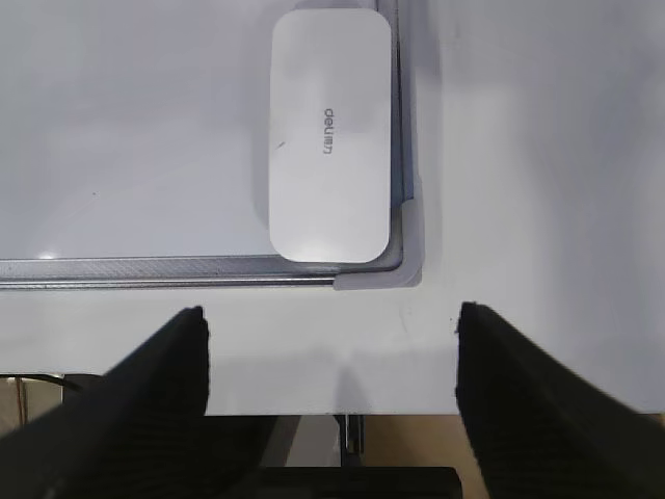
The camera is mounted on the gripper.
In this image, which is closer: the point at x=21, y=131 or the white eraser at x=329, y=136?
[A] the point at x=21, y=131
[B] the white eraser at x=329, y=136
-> B
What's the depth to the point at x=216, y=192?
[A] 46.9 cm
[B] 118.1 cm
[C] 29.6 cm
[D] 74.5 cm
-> C
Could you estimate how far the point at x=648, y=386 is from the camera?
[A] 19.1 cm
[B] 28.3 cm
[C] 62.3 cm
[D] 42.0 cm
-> B
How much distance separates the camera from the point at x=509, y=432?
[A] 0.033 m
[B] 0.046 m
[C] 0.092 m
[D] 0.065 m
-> C
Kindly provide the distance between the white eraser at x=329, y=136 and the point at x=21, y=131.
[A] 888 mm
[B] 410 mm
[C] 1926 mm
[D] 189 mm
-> D
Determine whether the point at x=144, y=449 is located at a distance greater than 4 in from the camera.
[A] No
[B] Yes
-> A
